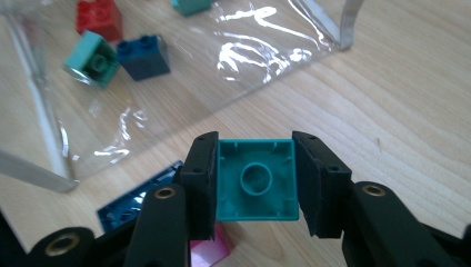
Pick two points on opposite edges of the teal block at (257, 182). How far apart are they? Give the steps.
Actual size: about 2.9 cm
Opposite edges: (257, 140), (257, 219)
Size in the image = 219 - 140 = 79 px
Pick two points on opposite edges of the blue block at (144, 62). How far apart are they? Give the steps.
Actual size: about 3.0 cm
Opposite edges: (138, 39), (148, 77)
Size in the image = sqrt((148 - 138)^2 + (77 - 39)^2) = 39 px
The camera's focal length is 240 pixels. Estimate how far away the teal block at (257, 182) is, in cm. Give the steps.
Depth = focal length * actual size / size in the image = 240 * 2.9 / 79 = 8.8 cm
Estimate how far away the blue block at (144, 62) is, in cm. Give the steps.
Depth = focal length * actual size / size in the image = 240 * 3.0 / 39 = 18.5 cm
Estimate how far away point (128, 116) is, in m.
0.192
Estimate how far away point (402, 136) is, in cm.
16.7
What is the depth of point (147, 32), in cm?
21.8
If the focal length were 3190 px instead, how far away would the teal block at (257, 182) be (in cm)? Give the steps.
Depth = focal length * actual size / size in the image = 3190 * 2.9 / 79 = 117.1 cm
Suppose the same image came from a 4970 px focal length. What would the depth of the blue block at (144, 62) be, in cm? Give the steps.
Depth = focal length * actual size / size in the image = 4970 * 3.0 / 39 = 382.3 cm
